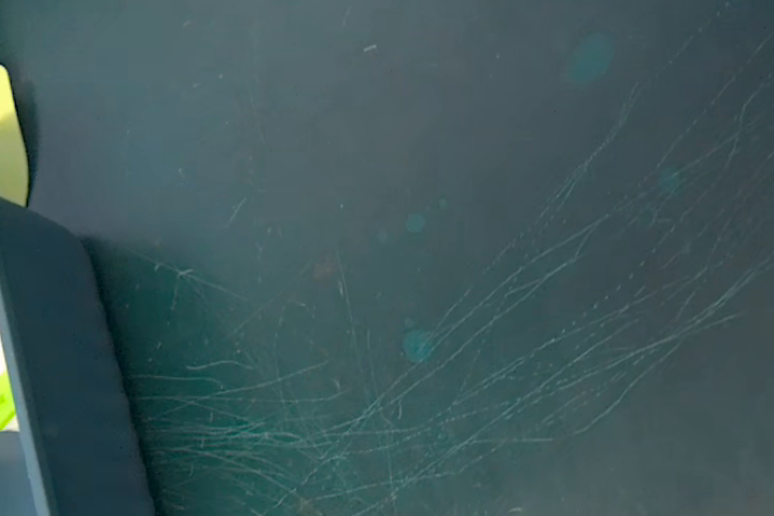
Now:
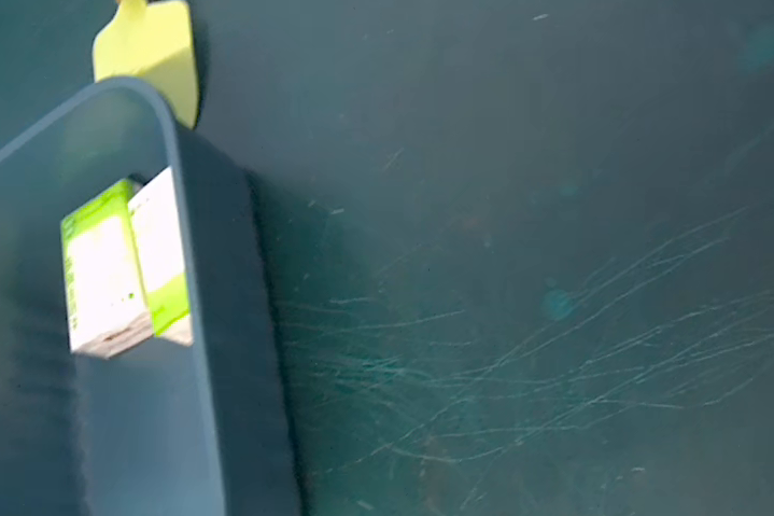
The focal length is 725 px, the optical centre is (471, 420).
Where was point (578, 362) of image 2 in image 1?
[444, 404]
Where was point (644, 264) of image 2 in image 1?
[498, 294]
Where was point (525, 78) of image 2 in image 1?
[360, 113]
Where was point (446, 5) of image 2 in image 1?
[273, 46]
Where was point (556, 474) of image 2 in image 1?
out of view
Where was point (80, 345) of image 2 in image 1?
out of view
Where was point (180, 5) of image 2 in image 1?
out of view
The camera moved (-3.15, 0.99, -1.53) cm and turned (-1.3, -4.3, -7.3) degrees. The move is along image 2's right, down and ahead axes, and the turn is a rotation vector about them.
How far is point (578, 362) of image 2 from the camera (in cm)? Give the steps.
Same point in image 1: (444, 404)
Lens distortion: small
Corrected for the turn = (444, 404) rotated by (1.3, 4.3, 7.3) degrees = (502, 388)
Disparity in x = 502 - 578 = -76 px
Pixels from centre = 502 - 471 = 31 px
Depth = (focal length × move right - pixels from centre × move ahead) / disparity = (725 × (-3.15) - 31 × (-1.53)) / (-76) = (-2283.75 - (-47.43)) / (-76) = -2236.32 / (-76) = 29.4 cm
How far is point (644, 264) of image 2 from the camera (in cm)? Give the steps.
Same point in image 1: (498, 294)
Lens distortion: small, but non-square pixels can throw off triangulation
Estimated depth ≈ 28.4 cm
